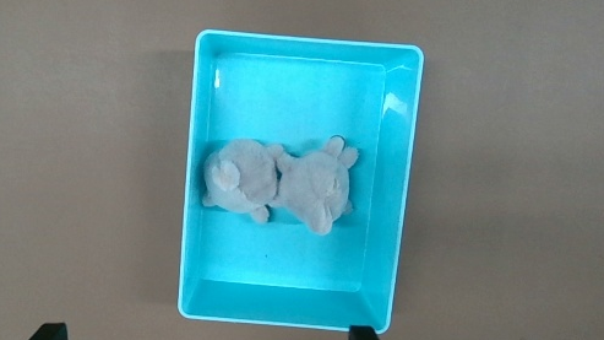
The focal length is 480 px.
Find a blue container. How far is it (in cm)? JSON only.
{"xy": [295, 93], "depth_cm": 60.7}
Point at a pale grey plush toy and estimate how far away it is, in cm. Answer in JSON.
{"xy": [314, 179], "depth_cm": 55.1}
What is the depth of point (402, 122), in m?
0.538
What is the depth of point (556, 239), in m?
0.623
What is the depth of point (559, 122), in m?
0.604
